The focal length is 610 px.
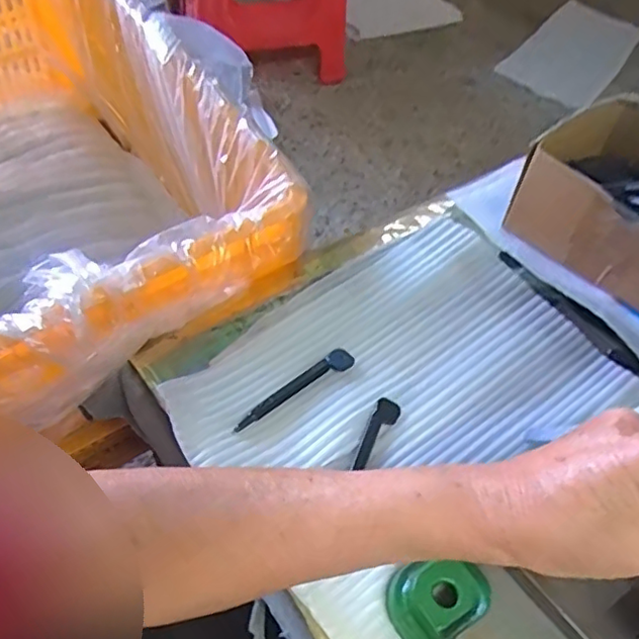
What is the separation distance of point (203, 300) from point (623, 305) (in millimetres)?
297

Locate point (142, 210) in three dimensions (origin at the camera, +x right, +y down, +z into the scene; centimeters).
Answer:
(-19.0, -11.3, 65.5)

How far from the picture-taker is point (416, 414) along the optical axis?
40.6cm

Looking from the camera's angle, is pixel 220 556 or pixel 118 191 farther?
pixel 118 191

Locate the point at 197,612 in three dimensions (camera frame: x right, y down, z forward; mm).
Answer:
(-56, 135, 262)

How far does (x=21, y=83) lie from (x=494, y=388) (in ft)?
2.073

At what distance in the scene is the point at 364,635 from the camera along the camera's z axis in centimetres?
31.0

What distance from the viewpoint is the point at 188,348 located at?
417mm

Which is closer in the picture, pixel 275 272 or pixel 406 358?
pixel 406 358

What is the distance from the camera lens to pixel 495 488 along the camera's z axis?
0.263 meters

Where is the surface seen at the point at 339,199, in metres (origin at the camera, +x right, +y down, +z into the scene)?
(0.032, -0.236, 1.323)

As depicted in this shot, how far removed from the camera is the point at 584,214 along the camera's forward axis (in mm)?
459

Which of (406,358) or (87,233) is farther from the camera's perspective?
(87,233)

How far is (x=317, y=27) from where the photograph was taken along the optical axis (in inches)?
55.00

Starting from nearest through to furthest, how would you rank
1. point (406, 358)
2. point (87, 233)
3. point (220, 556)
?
point (220, 556) < point (406, 358) < point (87, 233)

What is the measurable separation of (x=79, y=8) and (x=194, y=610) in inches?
23.73

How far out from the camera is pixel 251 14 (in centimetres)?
131.9

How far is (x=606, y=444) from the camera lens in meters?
0.255

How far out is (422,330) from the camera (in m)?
0.448

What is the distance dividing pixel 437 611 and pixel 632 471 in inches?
4.93

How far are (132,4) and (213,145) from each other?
177mm

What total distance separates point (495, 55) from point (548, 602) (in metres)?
1.492

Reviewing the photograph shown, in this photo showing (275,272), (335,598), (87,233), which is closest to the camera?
(335,598)
